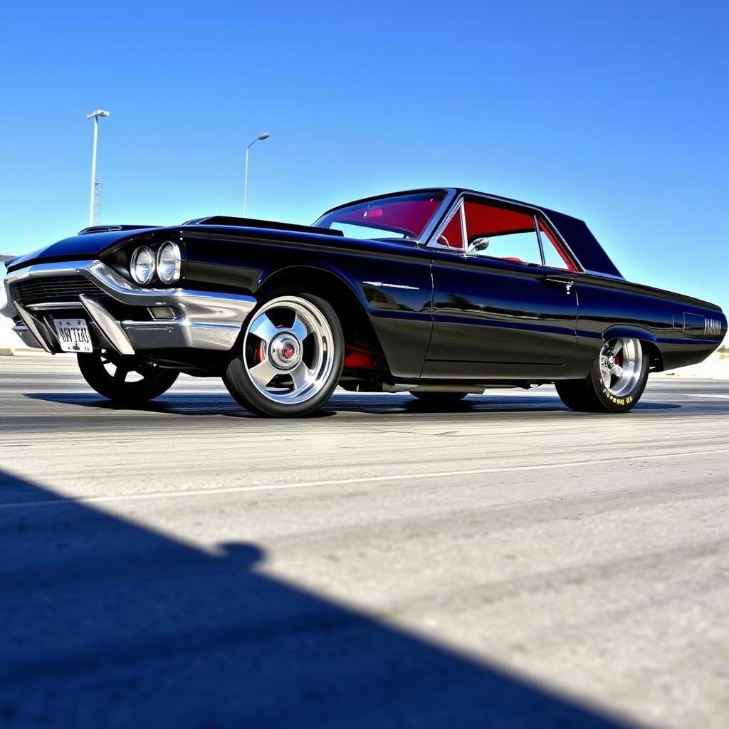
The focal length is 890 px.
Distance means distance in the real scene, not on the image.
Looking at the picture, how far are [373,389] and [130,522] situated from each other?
3.59m

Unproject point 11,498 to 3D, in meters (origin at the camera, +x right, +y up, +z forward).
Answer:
(-0.96, -0.36, 2.41)

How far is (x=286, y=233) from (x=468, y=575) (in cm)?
358

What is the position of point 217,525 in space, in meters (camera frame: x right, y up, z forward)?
(-0.35, -0.38, 2.11)

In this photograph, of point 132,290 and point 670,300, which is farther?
point 670,300

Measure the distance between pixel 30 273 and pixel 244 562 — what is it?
3857 millimetres

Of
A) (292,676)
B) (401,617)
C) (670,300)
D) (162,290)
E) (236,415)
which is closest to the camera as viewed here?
(292,676)

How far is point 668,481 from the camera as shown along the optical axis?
3242 millimetres

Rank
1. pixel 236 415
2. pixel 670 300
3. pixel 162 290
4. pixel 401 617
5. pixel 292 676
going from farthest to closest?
pixel 670 300 > pixel 236 415 > pixel 162 290 > pixel 401 617 > pixel 292 676

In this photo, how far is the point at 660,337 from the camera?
7457 millimetres

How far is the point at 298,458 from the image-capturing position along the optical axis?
11.2ft

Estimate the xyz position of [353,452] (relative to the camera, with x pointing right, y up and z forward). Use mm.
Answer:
(-46, -366, 3703)

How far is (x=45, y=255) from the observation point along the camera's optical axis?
5.11 meters

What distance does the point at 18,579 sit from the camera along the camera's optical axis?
1626 mm

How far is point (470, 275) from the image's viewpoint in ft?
19.3

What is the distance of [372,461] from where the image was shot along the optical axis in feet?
11.2

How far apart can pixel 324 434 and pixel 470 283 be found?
1.89m

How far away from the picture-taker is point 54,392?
7004mm

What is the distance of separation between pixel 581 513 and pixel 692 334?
5.80 meters

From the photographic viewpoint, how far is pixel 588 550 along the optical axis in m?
2.03

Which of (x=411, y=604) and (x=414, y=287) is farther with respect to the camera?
(x=414, y=287)

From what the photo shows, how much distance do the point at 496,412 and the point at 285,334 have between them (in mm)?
2375
